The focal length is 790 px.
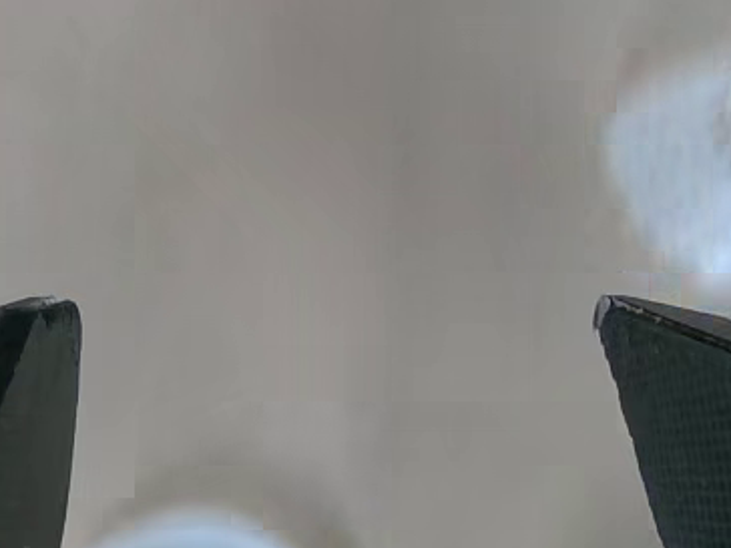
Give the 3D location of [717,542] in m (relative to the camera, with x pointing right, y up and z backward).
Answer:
(0.034, -0.026, -0.083)

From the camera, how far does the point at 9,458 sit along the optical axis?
69 millimetres

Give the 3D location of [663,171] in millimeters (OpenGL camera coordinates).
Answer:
(75, 26, -210)

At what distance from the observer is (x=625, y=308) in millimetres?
104

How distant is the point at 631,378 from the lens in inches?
4.04

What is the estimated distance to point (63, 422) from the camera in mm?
92

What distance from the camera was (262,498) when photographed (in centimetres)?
17.8

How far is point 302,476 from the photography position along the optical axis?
7.10 inches

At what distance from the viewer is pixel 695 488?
0.285 feet

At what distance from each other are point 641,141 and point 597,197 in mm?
20

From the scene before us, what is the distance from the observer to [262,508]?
0.586ft

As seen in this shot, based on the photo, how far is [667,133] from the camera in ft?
0.691

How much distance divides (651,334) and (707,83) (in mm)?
140

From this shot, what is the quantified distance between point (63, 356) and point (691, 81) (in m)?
0.180

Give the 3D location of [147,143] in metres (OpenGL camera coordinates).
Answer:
(-0.049, 0.029, -0.171)

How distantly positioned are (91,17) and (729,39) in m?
0.162

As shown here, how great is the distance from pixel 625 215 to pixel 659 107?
30 mm

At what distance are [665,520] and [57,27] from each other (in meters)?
0.149
